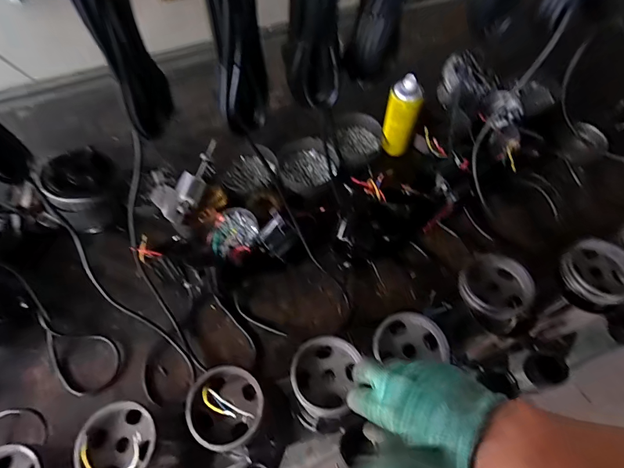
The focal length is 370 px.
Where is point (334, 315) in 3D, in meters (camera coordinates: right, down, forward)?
(0.040, 0.147, 0.670)

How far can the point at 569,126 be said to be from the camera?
0.851 m

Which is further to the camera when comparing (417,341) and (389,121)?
(389,121)

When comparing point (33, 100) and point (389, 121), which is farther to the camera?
point (33, 100)

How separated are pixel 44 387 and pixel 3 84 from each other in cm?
179.7

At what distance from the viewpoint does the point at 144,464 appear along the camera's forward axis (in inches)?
15.98

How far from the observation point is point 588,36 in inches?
30.67

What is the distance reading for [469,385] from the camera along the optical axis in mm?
349

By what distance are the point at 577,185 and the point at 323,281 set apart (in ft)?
1.844

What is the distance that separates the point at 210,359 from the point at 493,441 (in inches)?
18.36

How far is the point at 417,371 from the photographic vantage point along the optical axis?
1.158 feet

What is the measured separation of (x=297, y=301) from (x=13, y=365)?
52.4 cm

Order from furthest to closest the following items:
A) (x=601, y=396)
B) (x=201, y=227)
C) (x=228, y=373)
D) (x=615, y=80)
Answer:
(x=601, y=396) > (x=615, y=80) > (x=201, y=227) > (x=228, y=373)

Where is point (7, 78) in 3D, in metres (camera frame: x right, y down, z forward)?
(-1.461, -0.747, 1.732)

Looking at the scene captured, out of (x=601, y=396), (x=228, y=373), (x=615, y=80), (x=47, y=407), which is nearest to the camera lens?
(x=228, y=373)

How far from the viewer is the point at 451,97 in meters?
0.875

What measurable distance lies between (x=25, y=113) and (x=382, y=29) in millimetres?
1023

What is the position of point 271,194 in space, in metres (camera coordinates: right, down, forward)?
(-0.085, -0.083, 0.773)

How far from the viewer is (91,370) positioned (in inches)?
24.99

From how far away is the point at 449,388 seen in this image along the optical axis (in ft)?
1.111

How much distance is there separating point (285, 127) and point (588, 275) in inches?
28.00

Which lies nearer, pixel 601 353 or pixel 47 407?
pixel 47 407

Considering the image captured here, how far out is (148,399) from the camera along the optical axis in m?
0.604
